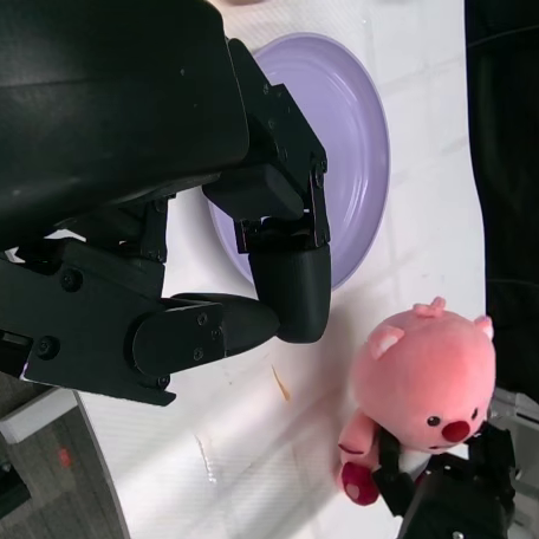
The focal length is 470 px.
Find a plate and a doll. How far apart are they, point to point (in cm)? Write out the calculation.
Plate: pixel (345, 118), depth ≈ 40.7 cm
Doll: pixel (428, 380), depth ≈ 36.4 cm
Difference in the image plane ≈ 22.6 cm
Depth difference = 40.7 - 36.4 = 4.3 cm
Total distance = sqrt(difference in the image plane^2 + depth difference^2) = sqrt(22.6^2 + 4.3^2) = 23.0 cm
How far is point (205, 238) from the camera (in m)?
0.34
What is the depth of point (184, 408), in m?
0.36
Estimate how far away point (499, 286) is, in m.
0.96
